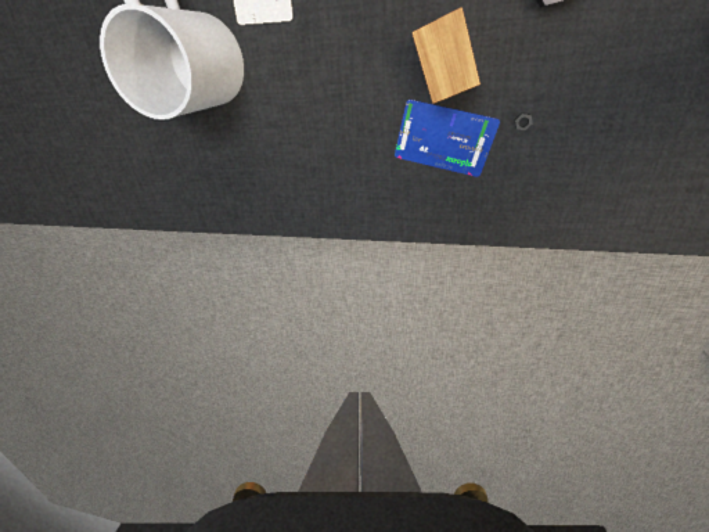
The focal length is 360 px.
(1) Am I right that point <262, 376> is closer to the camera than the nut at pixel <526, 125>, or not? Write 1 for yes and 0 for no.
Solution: 0
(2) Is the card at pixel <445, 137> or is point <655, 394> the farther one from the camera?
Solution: Point <655, 394>.
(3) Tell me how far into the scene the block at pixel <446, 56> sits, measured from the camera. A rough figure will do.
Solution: 26cm.
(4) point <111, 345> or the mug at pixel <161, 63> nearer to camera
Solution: The mug at pixel <161, 63>.
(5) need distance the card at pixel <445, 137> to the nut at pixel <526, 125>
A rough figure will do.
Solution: 7cm.
